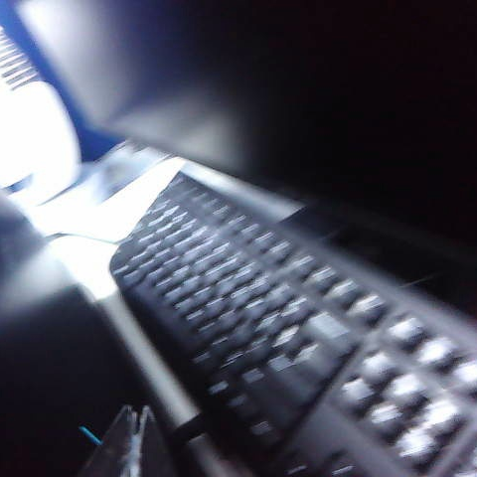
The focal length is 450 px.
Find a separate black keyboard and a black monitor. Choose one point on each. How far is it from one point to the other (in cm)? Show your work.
Separate black keyboard: pixel (306, 347), depth ≈ 29.4 cm
Black monitor: pixel (348, 104), depth ≈ 17.7 cm
Difference across the image ≈ 12.4 cm
Depth difference = 29.4 − 17.7 = 11.7 cm
Total distance = √(difference across the image² + depth difference²) = √(12.4² + 11.7²) = 17.0 cm
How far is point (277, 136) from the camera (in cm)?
23.0
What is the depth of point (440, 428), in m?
0.223
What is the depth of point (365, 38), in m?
0.150
